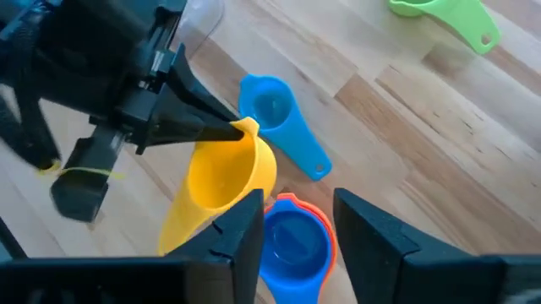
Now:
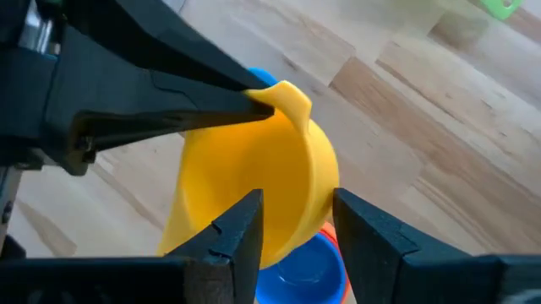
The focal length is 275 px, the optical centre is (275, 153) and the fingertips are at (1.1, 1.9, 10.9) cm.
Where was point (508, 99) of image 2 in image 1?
[485, 121]
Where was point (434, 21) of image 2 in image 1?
[426, 50]
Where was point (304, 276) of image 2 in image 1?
[297, 253]
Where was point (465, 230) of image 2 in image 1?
[439, 228]
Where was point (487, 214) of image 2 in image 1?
[460, 217]
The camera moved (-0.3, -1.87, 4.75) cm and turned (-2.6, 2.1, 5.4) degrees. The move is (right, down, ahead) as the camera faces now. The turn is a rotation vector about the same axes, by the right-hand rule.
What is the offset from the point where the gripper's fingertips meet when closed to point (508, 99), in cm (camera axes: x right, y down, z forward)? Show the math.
In image 1: (485, 121)
Lens distortion: small
Corrected for the turn = (485, 121) rotated by (2.6, -2.1, -5.4) degrees = (467, 90)
Parallax in x = 467 − 508 = -41 px
Pixels from centre = 467 − 275 = 192 px
Depth = (focal length × move right − pixels from centre × move ahead) ÷ parallax = (275 × (-0.3) − 192 × 4.75) ÷ (-41) = (-82.5 − 912) ÷ (-41) = -994.5 ÷ (-41) = 24.3 cm
Right of the camera ≈ 20.9 cm
Down from the camera ≈ -4.8 cm
From the fingertips = (right, down, depth) − fingertips = (20.9, -4.8, 24.3) − (1.1, 1.9, 10.9) = (19.8, -6.7, 13.4) cm
Would closing now pinch that exact spot? no
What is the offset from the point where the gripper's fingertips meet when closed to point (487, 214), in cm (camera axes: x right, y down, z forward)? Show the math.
In image 1: (460, 217)
Lens distortion: small
Corrected for the turn = (460, 217) rotated by (2.6, -2.1, -5.4) degrees = (449, 186)
Parallax in x = 449 − 487 = -38 px
Pixels from centre = 449 − 275 = 174 px
Depth = (focal length × move right − pixels from centre × move ahead) ÷ parallax = (275 × (-0.3) − 174 × 4.75) ÷ (-38) = (-82.5 − 826.5) ÷ (-38) = -909 ÷ (-38) = 23.9 cm
Right of the camera ≈ 18.6 cm
Down from the camera ≈ 5.5 cm
From the fingertips = (right, down, depth) − fingertips = (18.6, 5.5, 23.9) − (1.1, 1.9, 10.9) = (17.5, 3.6, 13.0) cm
Would closing now pinch that exact spot? no
